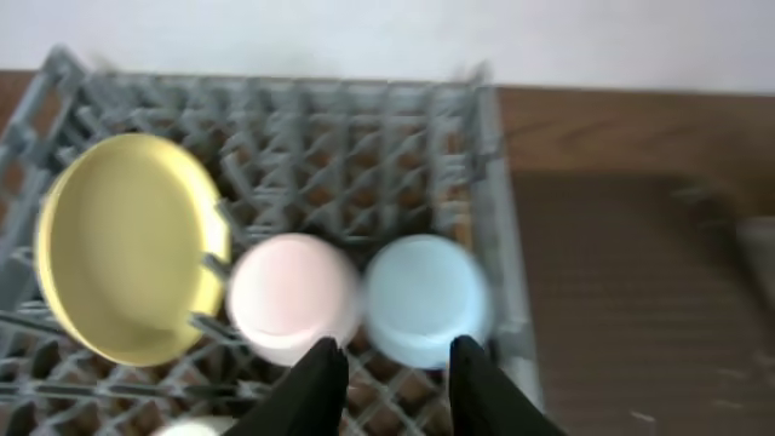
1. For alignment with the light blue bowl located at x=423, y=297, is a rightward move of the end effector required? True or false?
True.
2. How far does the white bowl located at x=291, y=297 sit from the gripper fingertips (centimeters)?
24.3 cm.
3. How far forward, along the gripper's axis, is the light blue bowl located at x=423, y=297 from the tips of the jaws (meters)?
0.191 m.
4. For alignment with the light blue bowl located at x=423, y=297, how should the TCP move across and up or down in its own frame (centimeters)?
2.7 cm right / 12.8 cm down.
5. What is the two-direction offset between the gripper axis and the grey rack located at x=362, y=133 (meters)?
0.037 m left / 0.053 m down.
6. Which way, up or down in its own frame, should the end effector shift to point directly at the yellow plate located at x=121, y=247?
Down.
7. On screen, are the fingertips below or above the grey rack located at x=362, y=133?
Below.
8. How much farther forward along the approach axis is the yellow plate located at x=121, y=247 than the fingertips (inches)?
7.8 in.
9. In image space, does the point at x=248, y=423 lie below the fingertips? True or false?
True.
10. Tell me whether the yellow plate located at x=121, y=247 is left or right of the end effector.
Left.
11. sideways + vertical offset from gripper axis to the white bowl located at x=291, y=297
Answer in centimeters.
8.1 cm left / 12.7 cm down.
